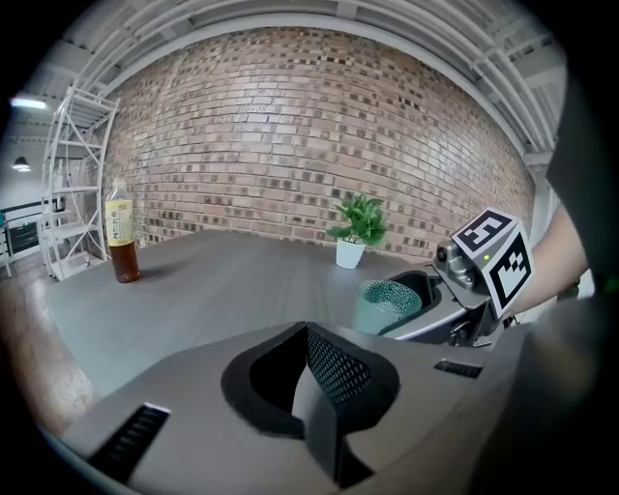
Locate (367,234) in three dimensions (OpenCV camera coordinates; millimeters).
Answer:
(196, -41, 474)

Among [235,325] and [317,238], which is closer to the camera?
[235,325]

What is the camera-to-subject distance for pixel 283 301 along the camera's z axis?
0.282 metres

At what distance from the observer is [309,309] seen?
269mm

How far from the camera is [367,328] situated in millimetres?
129

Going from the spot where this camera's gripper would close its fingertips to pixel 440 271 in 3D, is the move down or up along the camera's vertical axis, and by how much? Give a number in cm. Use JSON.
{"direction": "up", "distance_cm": 2.3}

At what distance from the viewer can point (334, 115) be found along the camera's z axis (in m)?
0.628

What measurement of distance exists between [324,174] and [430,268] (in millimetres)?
691

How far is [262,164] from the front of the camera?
2.269ft

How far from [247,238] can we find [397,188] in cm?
87.3

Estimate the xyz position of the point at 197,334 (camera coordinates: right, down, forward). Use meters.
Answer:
(-0.157, 0.125, 0.158)

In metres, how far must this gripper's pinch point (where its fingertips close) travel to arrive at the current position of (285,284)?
0.247

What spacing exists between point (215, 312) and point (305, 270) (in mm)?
284

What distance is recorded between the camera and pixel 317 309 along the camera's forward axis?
0.272 meters

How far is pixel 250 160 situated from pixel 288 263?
606mm

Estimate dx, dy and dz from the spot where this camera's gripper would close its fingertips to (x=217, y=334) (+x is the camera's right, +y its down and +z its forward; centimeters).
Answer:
(-14.0, 7.2, 6.1)

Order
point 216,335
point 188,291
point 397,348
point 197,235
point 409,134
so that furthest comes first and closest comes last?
point 409,134 > point 197,235 > point 188,291 > point 216,335 > point 397,348

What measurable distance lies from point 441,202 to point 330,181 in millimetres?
773

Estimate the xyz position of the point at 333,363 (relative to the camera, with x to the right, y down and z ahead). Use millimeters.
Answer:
(13, 62, 65)

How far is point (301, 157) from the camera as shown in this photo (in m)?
0.688

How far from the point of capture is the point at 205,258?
1.286 feet

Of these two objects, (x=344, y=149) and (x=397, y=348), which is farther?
(x=344, y=149)

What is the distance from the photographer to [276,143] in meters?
0.664

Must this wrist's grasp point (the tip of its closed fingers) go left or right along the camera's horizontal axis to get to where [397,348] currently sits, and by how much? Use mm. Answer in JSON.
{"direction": "right", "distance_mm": 34}

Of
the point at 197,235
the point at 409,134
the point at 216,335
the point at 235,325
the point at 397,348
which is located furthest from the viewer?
the point at 409,134

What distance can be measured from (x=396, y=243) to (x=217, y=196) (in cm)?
108.8

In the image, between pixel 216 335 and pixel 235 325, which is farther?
pixel 235 325
